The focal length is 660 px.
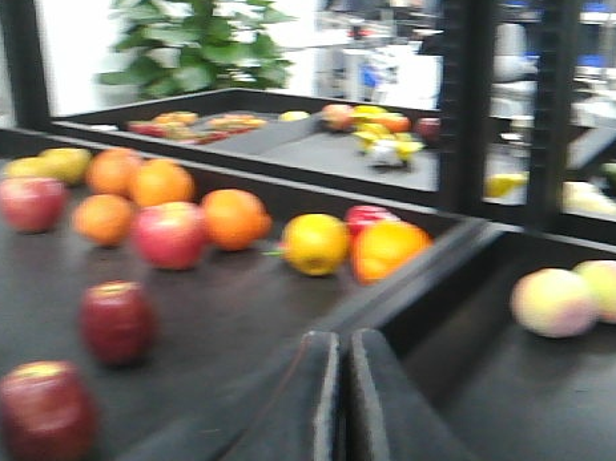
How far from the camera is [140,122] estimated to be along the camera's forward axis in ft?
5.963

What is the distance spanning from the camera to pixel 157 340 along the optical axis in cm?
73.0

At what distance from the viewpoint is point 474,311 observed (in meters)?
0.780

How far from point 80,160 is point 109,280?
504mm

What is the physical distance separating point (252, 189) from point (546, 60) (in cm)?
53.0

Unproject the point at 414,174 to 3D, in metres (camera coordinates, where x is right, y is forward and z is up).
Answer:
(0.230, 1.415, 0.121)

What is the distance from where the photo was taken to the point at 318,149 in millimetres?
1638

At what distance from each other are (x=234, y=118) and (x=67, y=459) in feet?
4.779

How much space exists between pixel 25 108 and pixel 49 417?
1.202m

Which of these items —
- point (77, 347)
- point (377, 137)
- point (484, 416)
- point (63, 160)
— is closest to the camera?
point (484, 416)

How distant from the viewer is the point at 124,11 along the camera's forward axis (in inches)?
116.80

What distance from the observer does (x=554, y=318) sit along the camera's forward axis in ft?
2.319

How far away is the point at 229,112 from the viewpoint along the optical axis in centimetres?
214.0

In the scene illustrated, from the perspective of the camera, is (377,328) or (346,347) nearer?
(346,347)

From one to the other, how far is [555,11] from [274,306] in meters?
0.503

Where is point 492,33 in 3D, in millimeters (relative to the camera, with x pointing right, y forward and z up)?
(256, 899, 274)

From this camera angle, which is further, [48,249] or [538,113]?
[48,249]

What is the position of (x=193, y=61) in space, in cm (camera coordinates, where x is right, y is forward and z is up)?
(-50.3, 291.0, 74.3)

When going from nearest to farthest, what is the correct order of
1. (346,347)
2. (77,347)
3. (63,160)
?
(346,347)
(77,347)
(63,160)

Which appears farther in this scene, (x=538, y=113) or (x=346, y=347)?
(x=538, y=113)

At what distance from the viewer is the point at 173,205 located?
920 millimetres

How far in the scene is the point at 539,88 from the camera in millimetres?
830

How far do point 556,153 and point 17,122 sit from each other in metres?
1.216
